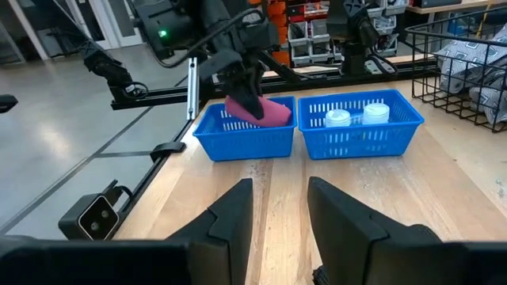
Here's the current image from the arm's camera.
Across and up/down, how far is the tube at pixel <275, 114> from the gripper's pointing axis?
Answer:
2 cm right and 4 cm down
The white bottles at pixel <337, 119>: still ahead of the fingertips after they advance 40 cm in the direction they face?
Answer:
no
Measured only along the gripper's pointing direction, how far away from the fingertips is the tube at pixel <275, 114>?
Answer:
28 cm
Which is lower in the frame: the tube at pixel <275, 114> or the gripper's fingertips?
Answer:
the gripper's fingertips
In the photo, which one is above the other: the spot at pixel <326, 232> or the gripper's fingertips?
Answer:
the gripper's fingertips
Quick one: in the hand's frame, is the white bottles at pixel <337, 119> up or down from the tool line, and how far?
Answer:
3 cm down
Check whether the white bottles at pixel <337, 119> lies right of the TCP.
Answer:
yes
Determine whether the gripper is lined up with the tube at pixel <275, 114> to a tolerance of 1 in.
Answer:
no
